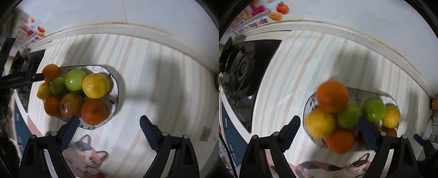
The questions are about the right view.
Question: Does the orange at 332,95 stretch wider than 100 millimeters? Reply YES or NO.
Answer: NO

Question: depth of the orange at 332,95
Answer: It's about 142 millimeters away.

